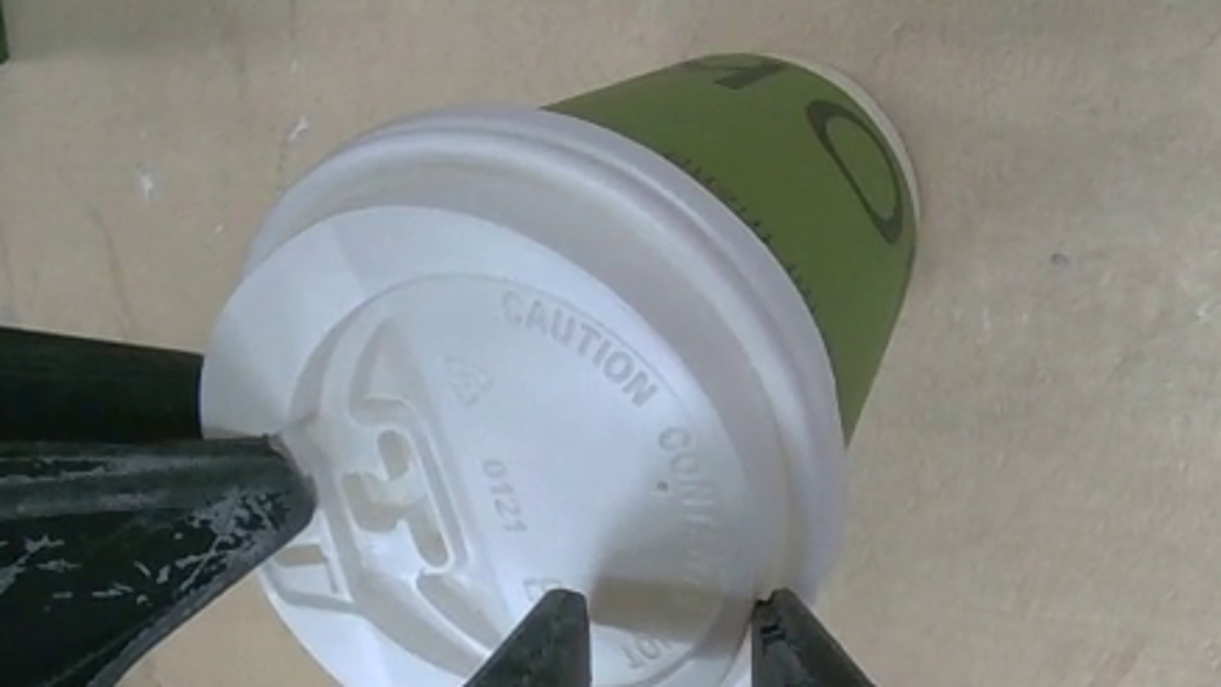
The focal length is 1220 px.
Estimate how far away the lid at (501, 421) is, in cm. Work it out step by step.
Physical span: about 8.0 cm
Edge pixels: (202, 378), (841, 470)
Apparent span = sqrt((841 - 202)^2 + (470 - 378)^2) = 646 px
Depth = focal length * physical span / apparent span = 1220 * 8.0 / 646 = 15.1 cm
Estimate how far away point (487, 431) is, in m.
0.146
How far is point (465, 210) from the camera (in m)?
0.132
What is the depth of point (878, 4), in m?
0.218
